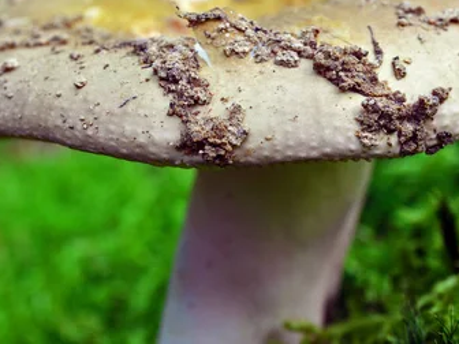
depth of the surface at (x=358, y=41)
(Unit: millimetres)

About 145 mm.

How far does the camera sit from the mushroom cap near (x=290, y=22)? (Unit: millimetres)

About 152 mm.

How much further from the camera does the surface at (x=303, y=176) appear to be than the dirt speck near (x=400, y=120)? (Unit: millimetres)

About 38 mm.

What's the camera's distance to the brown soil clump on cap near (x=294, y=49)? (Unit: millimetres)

About 143 mm.

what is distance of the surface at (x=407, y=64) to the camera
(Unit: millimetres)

About 141 mm.

